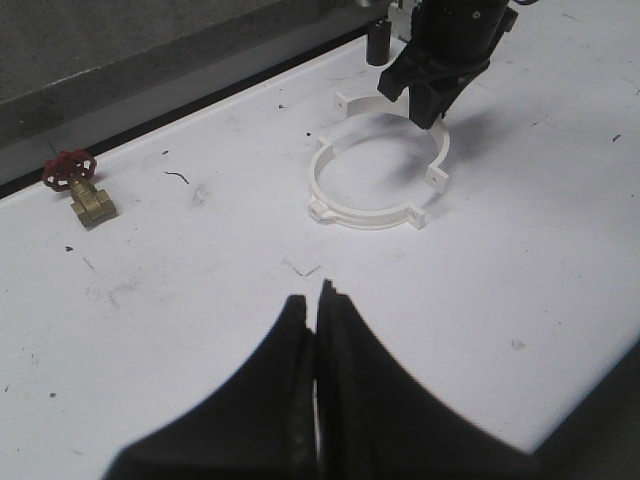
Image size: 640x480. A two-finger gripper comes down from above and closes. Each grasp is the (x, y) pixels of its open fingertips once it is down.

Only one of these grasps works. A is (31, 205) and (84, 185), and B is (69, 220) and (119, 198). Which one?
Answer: B

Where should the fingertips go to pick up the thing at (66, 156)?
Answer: [[30, 194], [115, 162]]

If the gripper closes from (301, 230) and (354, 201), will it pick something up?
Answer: Yes

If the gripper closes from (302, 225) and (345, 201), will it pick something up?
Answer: Yes

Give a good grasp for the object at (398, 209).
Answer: [[303, 221], [337, 200]]

